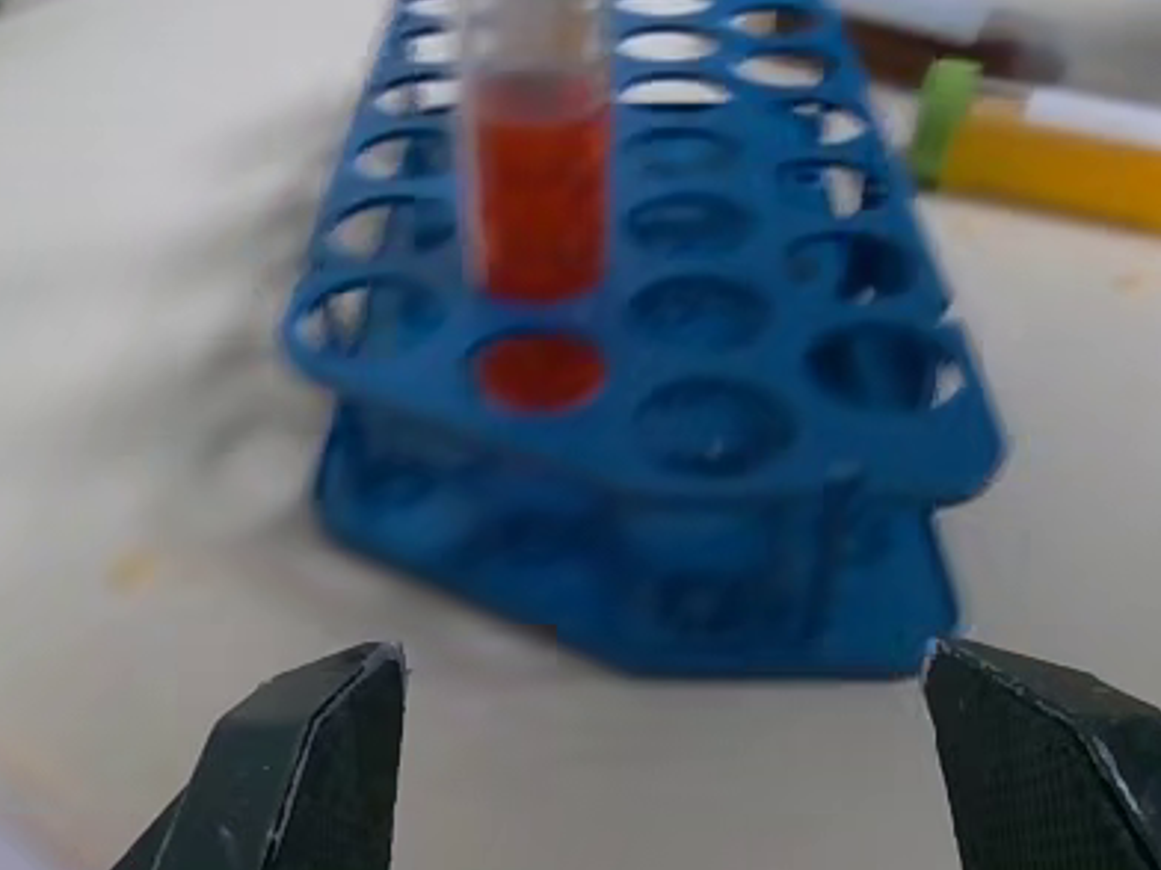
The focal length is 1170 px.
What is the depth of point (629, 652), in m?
0.213
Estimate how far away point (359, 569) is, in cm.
23.5
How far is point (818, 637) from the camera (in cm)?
21.3
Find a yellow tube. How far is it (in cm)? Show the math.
Pixel: (1132, 164)
Edge pixels: (1109, 220), (1135, 104)
Apparent span = √((1135 - 1109)² + (220 - 104)²) = 119 px
Real span ≈ 3.2 cm
Depth = focal length · real span / apparent span = 1170 · 3.2 / 119 = 31.5 cm
